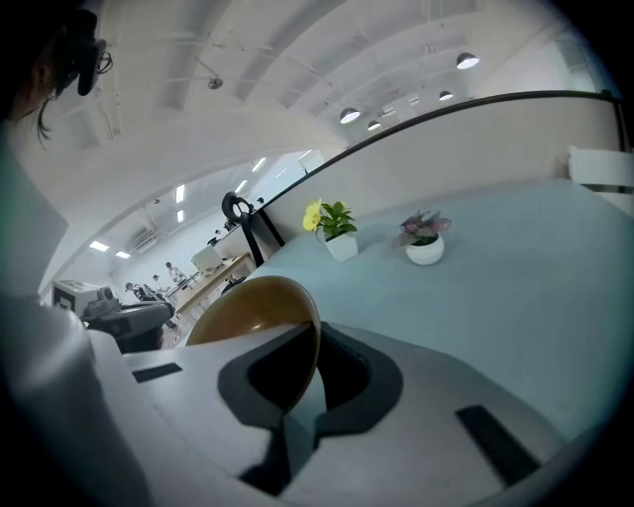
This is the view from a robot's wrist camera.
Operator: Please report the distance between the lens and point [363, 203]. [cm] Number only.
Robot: 55.2
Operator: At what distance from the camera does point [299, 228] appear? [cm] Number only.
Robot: 81.4
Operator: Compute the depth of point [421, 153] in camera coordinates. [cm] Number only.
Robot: 35.2
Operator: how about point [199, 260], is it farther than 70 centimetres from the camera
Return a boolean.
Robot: true
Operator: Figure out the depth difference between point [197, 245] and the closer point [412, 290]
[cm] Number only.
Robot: 396.1
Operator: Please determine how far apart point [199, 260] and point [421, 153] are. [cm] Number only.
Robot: 183.0
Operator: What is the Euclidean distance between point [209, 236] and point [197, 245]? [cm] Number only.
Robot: 51.4
